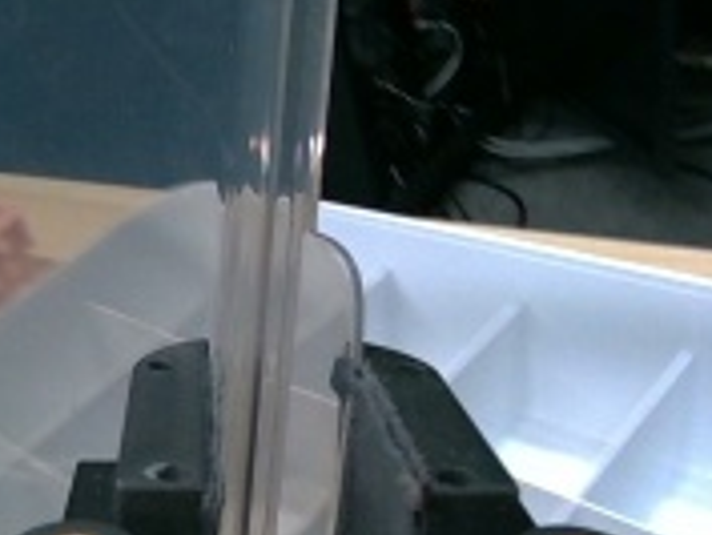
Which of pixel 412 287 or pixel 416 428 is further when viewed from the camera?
pixel 412 287

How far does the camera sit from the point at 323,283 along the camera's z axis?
0.10 meters

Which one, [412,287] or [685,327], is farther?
[412,287]

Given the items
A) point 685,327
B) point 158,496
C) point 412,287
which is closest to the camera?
point 158,496

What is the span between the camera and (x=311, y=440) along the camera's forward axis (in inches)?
3.66

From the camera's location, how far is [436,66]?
70.70 inches

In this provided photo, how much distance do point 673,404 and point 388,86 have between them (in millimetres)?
1450

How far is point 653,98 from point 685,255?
114.7 cm

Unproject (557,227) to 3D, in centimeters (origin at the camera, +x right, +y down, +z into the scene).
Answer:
(35.9, -6.9, 171.9)

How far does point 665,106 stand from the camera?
1.50m

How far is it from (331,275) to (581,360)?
0.25 m

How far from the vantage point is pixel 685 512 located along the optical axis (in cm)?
31.5

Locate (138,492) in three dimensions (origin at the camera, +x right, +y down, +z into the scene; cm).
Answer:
(-1.8, 1.8, 6.9)

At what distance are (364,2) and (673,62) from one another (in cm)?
56.0

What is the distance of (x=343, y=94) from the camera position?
1522 mm

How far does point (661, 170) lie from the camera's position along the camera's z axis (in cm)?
178.5

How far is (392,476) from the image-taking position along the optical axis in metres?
0.08

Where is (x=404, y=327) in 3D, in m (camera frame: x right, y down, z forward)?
(0.019, 0.026, 0.372)

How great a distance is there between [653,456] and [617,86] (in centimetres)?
139.0

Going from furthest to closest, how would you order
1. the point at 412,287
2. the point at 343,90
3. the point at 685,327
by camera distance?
the point at 343,90 > the point at 412,287 > the point at 685,327

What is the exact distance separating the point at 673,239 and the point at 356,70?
611 millimetres

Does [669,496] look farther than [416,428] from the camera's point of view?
Yes

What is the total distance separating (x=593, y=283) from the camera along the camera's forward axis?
323 mm
